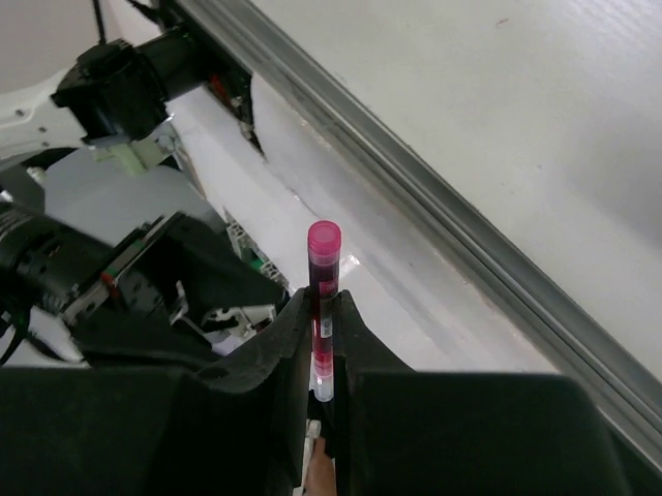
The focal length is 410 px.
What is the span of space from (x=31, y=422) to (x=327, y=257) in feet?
0.30

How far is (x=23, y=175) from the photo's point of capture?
1073 mm

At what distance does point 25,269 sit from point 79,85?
217mm

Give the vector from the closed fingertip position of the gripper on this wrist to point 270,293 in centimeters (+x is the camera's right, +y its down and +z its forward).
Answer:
(-3.3, 0.8, 7.6)

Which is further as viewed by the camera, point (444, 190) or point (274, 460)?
point (444, 190)

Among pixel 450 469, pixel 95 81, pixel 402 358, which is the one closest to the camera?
pixel 450 469

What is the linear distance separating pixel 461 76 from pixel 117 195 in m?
2.83

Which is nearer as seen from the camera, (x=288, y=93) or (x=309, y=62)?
(x=309, y=62)

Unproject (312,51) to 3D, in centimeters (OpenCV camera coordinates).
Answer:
(-2.1, -14.8, 30.8)

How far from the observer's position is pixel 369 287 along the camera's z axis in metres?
0.50

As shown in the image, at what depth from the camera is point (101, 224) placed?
2574 millimetres

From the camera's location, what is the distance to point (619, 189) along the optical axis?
0.18m

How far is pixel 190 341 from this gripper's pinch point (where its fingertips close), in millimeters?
85

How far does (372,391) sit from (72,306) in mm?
221

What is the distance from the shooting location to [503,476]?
2.9cm

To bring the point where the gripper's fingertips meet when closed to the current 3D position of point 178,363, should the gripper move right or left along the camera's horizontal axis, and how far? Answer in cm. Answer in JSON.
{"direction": "left", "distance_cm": 7.0}

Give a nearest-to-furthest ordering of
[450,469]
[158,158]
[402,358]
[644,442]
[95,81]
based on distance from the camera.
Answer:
[450,469] → [644,442] → [95,81] → [402,358] → [158,158]

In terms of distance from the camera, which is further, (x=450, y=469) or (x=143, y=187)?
(x=143, y=187)

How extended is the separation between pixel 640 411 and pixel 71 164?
2.90 meters

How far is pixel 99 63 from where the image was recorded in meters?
0.38

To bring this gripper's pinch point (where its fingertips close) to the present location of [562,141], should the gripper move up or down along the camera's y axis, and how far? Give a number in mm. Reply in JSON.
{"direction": "up", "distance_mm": 69}

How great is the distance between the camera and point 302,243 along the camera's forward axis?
0.61m

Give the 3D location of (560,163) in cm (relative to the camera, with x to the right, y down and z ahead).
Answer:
(10.9, -4.0, 20.0)

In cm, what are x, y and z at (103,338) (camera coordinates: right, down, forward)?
(-11.2, 4.4, 19.0)

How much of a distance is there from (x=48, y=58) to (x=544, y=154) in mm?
757

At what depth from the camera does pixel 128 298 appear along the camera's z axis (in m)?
0.23

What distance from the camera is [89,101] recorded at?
383 millimetres
